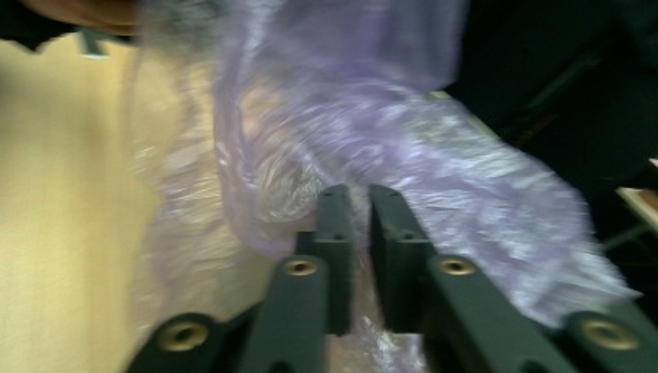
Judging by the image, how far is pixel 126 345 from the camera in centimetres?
22.2

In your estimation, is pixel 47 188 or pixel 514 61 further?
pixel 514 61

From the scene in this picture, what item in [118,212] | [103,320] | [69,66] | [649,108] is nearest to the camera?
[103,320]

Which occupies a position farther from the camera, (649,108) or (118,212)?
(649,108)

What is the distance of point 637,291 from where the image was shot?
5.148 ft

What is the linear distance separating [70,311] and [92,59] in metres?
0.285

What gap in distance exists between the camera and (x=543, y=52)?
1325 millimetres

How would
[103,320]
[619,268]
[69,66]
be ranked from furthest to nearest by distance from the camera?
1. [619,268]
2. [69,66]
3. [103,320]

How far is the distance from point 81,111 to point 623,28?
181.2cm

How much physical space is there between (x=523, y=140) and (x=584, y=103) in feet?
1.052

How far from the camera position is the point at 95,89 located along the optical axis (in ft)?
1.138

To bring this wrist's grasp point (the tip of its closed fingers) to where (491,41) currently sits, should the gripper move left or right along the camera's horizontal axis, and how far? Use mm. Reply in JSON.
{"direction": "right", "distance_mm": 662}

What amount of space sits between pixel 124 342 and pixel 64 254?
0.255ft

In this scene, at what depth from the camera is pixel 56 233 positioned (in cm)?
24.4

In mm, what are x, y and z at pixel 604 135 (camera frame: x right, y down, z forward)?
(1221, -223, 1480)

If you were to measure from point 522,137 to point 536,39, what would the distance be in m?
0.682

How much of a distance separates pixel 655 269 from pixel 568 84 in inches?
37.33

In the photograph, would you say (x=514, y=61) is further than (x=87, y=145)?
Yes

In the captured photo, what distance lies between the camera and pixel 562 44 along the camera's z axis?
129.1 centimetres

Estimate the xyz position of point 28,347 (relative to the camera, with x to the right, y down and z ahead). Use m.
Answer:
(-0.177, 0.095, 0.198)

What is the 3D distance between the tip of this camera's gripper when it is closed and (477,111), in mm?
1575

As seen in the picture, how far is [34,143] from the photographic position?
0.911 feet

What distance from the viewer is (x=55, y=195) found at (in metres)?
0.260

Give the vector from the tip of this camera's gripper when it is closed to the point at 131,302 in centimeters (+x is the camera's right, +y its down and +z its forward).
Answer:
(-14.9, 7.6, 12.6)

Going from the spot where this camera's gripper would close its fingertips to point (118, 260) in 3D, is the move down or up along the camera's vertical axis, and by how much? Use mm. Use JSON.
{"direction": "down", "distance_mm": 49}

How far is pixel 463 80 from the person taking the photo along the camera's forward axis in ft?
4.852

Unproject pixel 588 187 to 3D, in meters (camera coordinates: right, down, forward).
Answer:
(1.116, 0.004, 1.433)
